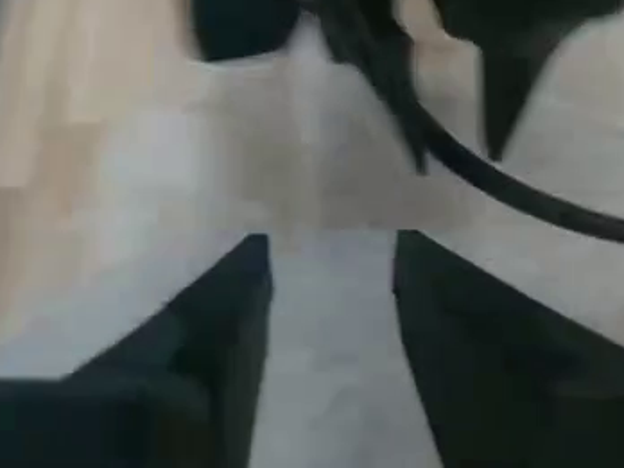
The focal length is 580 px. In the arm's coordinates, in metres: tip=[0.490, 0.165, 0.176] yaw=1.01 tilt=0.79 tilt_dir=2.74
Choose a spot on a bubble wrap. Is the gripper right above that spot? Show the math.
Bubble wrap: at (330, 348)
Going straight down, the gripper lands at: (360, 346)
Offset right in the image: about -0.014 m
Offset up in the image: about 0.000 m
Image right, in the arm's axes = (cos(yaw), sin(yaw)) = (cos(1.01), sin(1.01)) = (0.532, 0.847)
Image up, in the arm's axes = (-sin(yaw), cos(yaw)) = (-0.847, 0.532)
Move = offset right * image right + offset up * image up = -0.014 * (0.532, 0.847) + 0.000 * (-0.847, 0.532) = (-0.007, -0.012) m
Target = tip + move = (0.490, 0.165) + (-0.007, -0.012) = (0.483, 0.153) m
Length of the move = sqrt((-0.007)^2 + (-0.012)^2) = 0.014 m
Lined up (within 0.02 m)? 0.014 < 0.02, so yes
